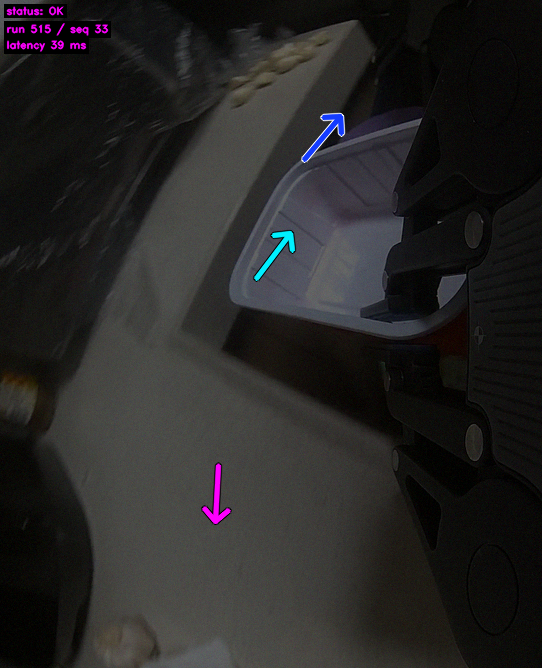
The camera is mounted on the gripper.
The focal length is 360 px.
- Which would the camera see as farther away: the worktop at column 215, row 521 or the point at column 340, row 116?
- The farther one is the point at column 340, row 116.
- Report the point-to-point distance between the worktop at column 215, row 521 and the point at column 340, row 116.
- Best guess: 41.0 centimetres.
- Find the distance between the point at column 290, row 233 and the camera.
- Approximately 22.8 centimetres.
